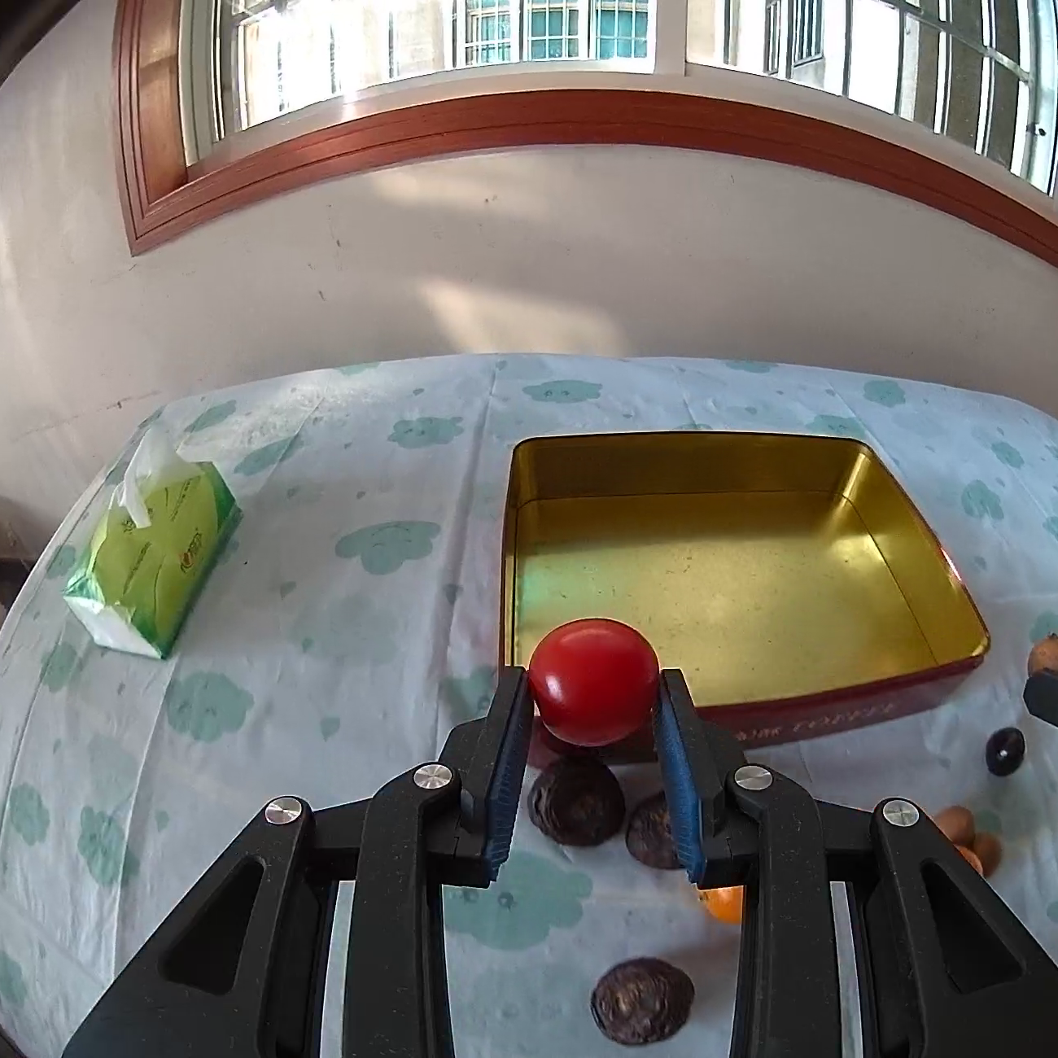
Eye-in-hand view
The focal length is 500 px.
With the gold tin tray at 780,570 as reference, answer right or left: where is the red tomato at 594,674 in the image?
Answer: left
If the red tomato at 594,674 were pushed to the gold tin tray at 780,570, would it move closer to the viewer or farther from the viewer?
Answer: farther
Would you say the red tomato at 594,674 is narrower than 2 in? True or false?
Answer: true
